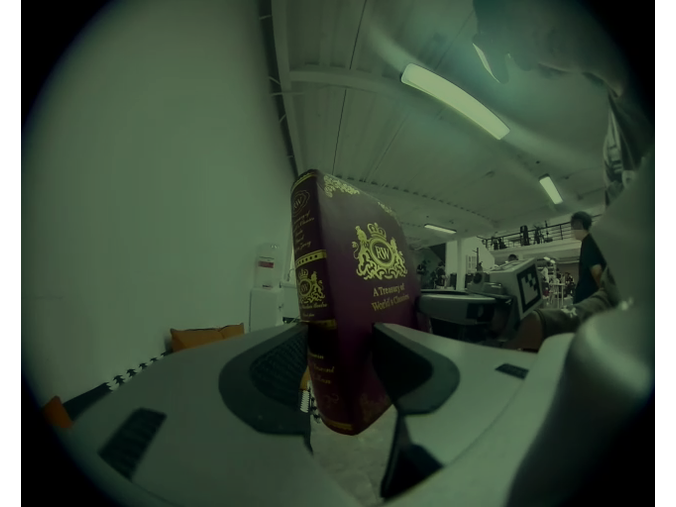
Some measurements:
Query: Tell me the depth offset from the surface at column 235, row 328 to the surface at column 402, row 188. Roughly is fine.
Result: 1.9 meters
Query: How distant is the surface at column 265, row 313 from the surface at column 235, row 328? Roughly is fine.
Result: 0.5 meters
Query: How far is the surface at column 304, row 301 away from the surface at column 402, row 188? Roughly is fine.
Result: 3.2 meters
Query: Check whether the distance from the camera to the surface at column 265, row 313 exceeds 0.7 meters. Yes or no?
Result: yes
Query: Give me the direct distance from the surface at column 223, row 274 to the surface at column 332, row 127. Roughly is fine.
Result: 2.0 meters
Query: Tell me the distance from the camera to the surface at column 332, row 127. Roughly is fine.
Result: 1.5 meters
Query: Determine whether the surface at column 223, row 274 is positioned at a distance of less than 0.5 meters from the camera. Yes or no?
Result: no
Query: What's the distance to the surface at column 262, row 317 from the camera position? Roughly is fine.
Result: 1.3 meters
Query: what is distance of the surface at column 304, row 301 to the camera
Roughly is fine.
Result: 0.1 meters
